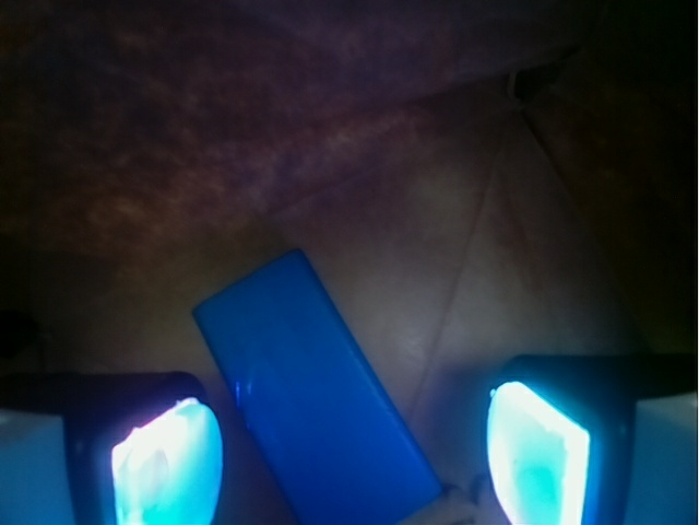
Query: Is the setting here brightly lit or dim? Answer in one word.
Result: Dim
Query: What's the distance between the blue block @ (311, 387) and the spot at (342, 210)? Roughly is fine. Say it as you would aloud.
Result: two inches
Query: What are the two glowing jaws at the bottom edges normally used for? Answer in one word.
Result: Gripping
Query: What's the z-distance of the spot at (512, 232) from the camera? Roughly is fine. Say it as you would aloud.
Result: four inches
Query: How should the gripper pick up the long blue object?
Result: Grip it across its narrow sides.
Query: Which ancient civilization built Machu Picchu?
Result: The Inca
